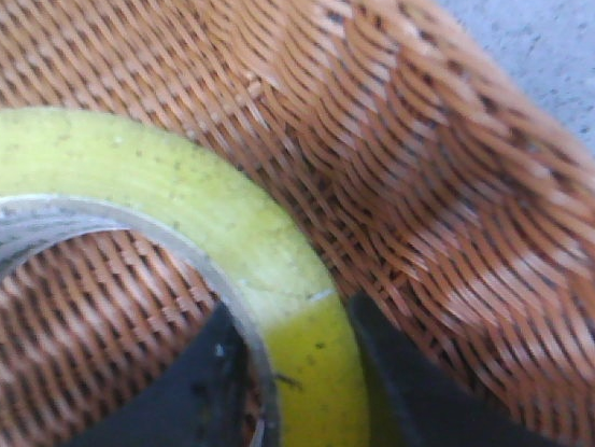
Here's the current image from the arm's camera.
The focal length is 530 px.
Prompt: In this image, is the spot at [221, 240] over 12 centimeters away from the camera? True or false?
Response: false

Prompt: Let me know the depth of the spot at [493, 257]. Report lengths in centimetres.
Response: around 13.5 centimeters

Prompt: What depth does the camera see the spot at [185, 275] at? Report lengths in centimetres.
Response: around 17.0 centimeters

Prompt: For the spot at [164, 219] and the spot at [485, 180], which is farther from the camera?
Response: the spot at [485, 180]

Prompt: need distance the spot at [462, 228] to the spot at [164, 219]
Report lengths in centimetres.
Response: around 8.4 centimeters

